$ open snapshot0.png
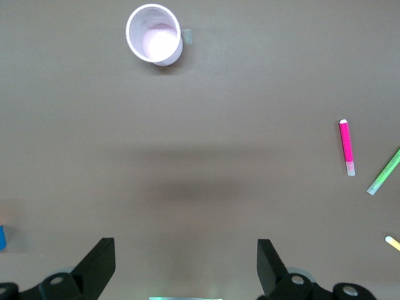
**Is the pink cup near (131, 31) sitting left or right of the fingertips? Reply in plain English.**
That's left.

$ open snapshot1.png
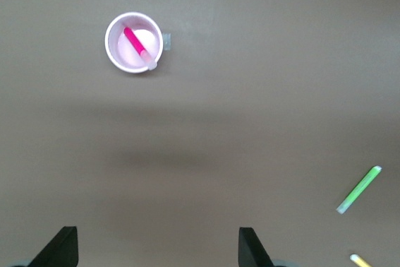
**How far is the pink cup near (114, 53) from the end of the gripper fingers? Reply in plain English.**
It measures 0.381 m.

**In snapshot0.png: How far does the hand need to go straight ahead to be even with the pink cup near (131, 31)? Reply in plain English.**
0.277 m more.

